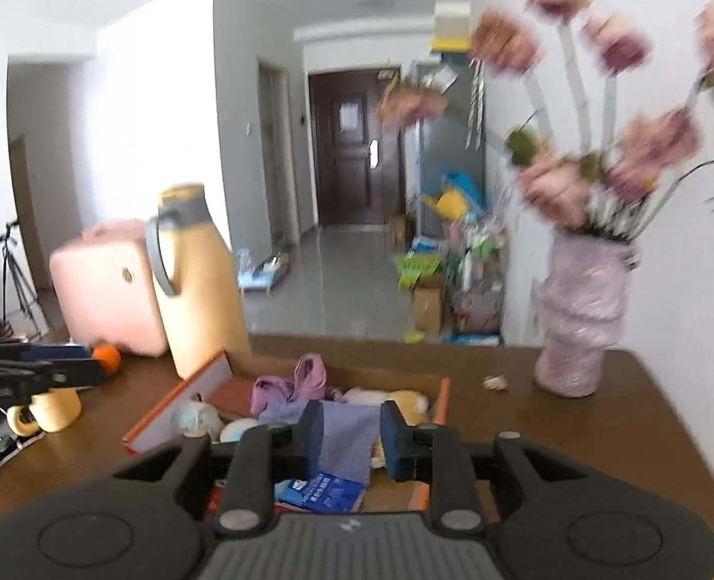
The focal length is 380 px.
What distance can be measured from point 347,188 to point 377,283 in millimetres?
2082

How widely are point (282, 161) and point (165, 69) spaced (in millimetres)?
1813

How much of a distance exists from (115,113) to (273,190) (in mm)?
1840

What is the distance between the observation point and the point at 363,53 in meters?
4.038

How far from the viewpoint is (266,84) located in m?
3.455

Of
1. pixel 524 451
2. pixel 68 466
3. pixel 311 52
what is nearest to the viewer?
pixel 524 451

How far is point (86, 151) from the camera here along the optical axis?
2763 millimetres

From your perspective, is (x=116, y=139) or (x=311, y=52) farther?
(x=311, y=52)

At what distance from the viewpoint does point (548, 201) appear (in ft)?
0.992

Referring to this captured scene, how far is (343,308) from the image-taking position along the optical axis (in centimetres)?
273.5

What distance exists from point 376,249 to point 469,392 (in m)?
3.554

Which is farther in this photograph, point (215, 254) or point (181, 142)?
point (181, 142)

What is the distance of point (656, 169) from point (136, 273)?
0.745 meters

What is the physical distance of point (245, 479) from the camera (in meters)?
0.071

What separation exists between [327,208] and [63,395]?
461.7 centimetres

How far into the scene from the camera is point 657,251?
52.5cm

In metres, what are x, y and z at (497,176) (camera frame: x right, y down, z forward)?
(0.909, -0.749, 2.275)

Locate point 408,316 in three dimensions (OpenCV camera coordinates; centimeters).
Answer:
(34.3, 17.9, 251.4)

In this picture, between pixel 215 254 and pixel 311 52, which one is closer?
pixel 215 254

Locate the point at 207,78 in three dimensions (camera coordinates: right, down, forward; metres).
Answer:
(-1.120, -1.632, 2.388)

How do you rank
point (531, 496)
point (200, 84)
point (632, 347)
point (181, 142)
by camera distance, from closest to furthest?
point (531, 496), point (632, 347), point (200, 84), point (181, 142)

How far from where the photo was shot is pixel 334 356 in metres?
0.638

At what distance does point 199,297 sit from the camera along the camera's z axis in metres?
0.527
